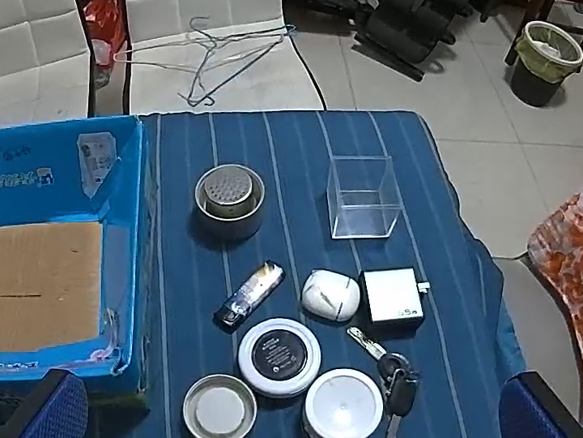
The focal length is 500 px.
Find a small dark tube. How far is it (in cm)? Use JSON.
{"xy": [248, 297], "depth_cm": 47.1}
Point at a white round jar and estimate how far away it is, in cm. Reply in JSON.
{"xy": [342, 408], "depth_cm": 39.6}
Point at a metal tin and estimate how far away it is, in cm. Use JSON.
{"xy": [227, 199], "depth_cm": 47.8}
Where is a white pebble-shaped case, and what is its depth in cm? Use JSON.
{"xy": [332, 293], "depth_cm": 46.5}
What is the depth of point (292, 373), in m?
0.418
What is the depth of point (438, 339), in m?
0.466
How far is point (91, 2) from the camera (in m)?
1.532
